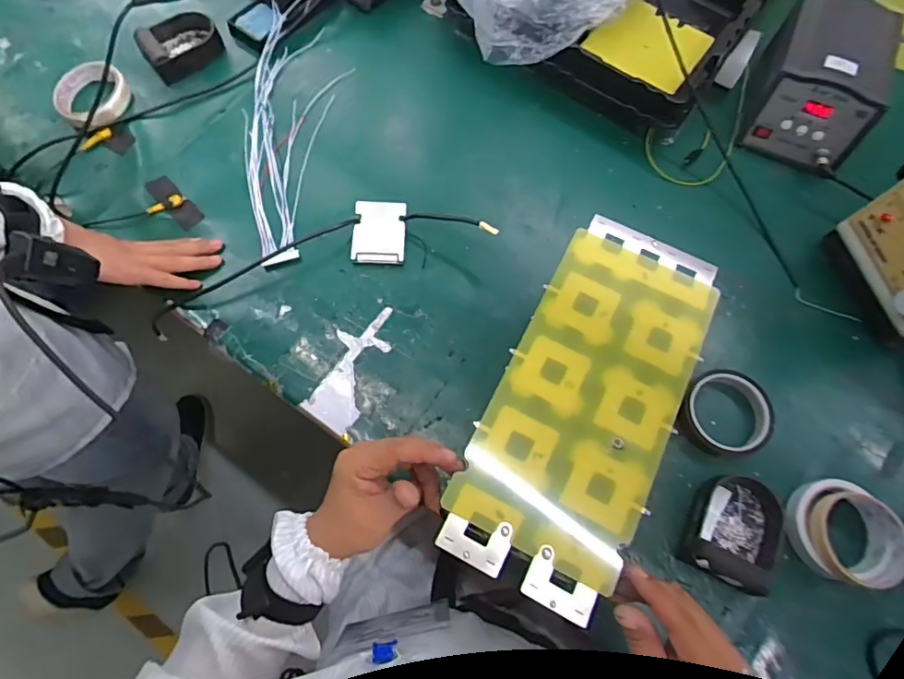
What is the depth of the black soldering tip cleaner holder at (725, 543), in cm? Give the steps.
Edge pixels: (753, 478), (723, 581)
True span ≈ 10.8 cm
Apparent span = sqrt((753 - 723)^2 + (581 - 478)^2) = 107 px
Focal length ≈ 530 px
Distance from the camera = focal length * true span / apparent span = 530 * 10.8 / 107 = 53.5 cm
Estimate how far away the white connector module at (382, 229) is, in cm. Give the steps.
Edge pixels: (378, 201), (378, 264)
True span ≈ 7.6 cm
Apparent span = 264 - 201 = 63 px
Distance from the camera = focal length * true span / apparent span = 530 * 7.6 / 63 = 63.9 cm
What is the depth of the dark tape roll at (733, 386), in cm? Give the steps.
Edge pixels: (677, 416), (774, 416)
True span ≈ 10.6 cm
Apparent span = 774 - 677 = 97 px
Distance from the camera = focal length * true span / apparent span = 530 * 10.6 / 97 = 57.9 cm
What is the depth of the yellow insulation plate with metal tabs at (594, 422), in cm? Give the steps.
Edge pixels: (675, 248), (522, 594)
True span ≈ 30.8 cm
Apparent span = sqrt((675 - 522)^2 + (594 - 248)^2) = 378 px
Distance from the camera = focal length * true span / apparent span = 530 * 30.8 / 378 = 43.2 cm
